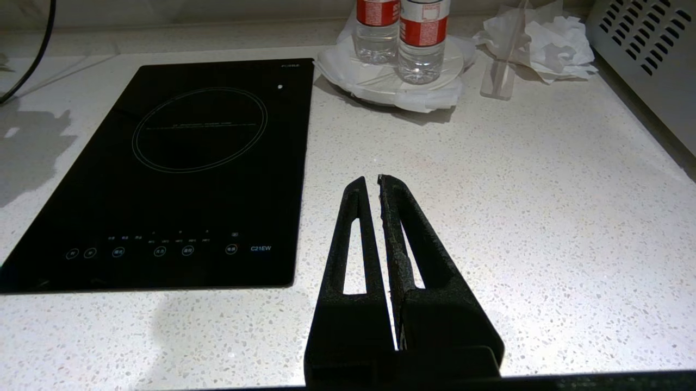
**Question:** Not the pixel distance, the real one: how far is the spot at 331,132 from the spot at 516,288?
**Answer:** 11.7 inches

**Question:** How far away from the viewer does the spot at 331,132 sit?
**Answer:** 19.2 inches

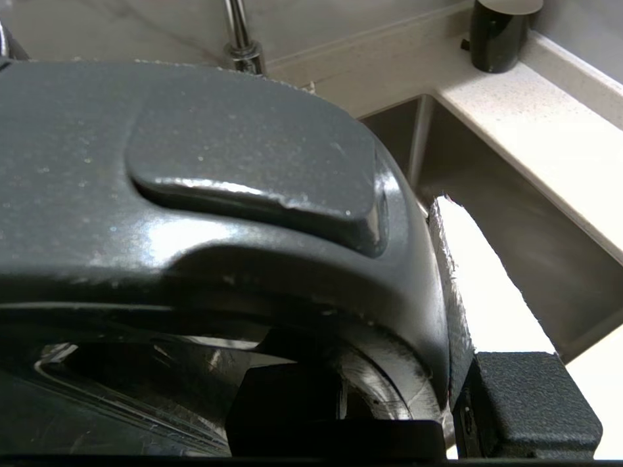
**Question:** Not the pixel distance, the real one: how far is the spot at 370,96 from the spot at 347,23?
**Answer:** 4.0 inches

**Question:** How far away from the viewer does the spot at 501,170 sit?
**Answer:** 21.8 inches

